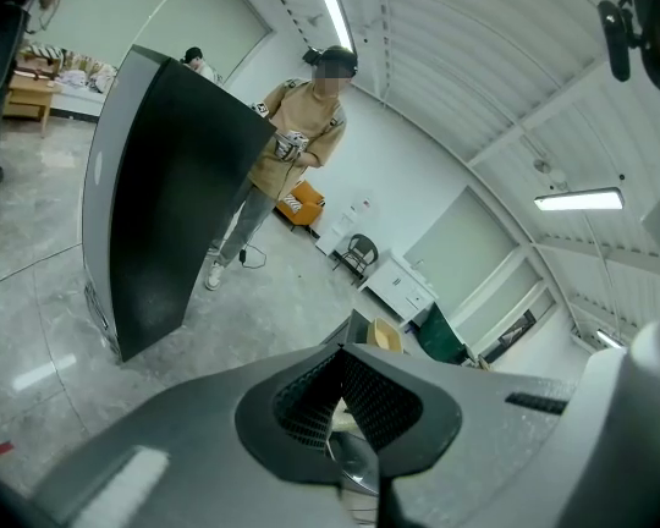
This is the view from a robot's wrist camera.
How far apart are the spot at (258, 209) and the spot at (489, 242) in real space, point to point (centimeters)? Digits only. 372
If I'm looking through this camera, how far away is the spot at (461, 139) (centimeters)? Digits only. 216
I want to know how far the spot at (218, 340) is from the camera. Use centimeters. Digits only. 96
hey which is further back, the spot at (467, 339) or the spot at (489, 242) spot at (467, 339)
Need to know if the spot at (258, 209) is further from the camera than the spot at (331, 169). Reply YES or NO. NO.
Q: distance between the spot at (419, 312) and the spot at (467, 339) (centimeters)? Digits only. 163
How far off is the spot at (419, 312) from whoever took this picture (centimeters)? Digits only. 276
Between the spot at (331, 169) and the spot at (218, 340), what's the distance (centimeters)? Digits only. 310
